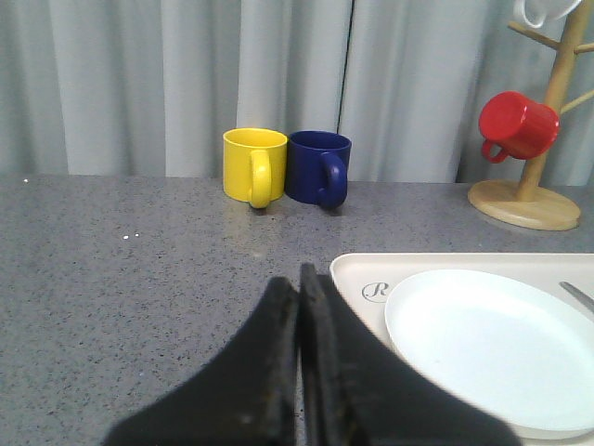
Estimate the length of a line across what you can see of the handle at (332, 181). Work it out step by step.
True span ~ 7.0 cm
Edge pixels: (332, 153), (332, 207)
Span in the image = 207 - 153 = 54 px
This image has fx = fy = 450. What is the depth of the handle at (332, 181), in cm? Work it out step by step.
Distance from the camera = focal length * true span / span in the image = 450 * 7.0 / 54 = 58.3 cm
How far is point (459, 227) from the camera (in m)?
0.594
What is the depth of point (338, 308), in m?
0.098
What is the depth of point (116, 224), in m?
0.542
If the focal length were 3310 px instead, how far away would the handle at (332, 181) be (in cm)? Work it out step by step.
Distance from the camera = focal length * true span / span in the image = 3310 * 7.0 / 54 = 429.1 cm
